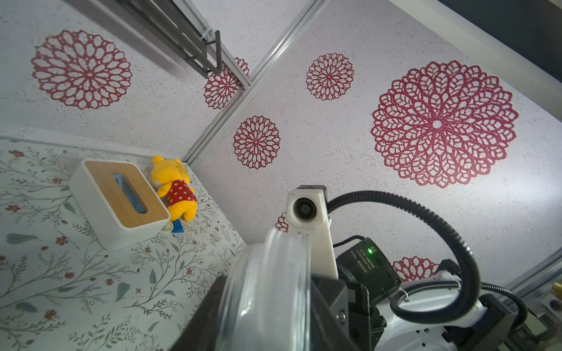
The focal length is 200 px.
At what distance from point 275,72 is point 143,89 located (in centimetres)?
48.3

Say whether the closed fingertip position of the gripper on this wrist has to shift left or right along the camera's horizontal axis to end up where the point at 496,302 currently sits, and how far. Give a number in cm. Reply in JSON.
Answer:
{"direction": "right", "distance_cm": 33.3}

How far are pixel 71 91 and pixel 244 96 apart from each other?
522 millimetres

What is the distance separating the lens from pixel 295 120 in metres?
0.777

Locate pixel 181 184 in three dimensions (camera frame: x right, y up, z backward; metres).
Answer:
(-0.254, -0.029, -0.579)

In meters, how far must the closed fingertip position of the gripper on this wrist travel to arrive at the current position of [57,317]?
0.349

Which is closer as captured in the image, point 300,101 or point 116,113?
point 116,113

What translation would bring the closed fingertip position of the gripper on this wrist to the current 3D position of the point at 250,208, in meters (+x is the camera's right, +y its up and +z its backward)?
(-0.072, -0.086, -0.737)

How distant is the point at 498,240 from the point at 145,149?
1.163m

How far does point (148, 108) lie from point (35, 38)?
251 millimetres

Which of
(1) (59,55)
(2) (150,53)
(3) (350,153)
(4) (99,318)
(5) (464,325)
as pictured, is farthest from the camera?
(3) (350,153)

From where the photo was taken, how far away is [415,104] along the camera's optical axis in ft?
2.163

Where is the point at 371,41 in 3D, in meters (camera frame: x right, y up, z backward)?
(0.371, 0.441, -0.696)

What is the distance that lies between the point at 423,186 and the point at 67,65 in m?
0.987

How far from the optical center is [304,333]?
0.063 meters

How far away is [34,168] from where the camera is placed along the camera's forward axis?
0.366 meters

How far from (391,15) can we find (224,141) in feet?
2.448

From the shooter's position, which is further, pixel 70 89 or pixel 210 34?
pixel 210 34

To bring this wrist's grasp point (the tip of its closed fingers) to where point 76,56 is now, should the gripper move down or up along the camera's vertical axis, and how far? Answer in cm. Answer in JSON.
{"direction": "up", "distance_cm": 26.7}

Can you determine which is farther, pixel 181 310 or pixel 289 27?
pixel 289 27

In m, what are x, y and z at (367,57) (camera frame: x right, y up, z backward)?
(0.358, 0.390, -0.701)

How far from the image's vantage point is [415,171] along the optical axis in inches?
26.06

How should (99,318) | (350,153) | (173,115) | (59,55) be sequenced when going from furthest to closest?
(350,153) → (173,115) → (59,55) → (99,318)

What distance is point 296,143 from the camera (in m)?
0.778

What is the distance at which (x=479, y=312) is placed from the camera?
27.5cm

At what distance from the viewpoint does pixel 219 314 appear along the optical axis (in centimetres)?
7.0

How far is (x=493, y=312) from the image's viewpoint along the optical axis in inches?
10.95
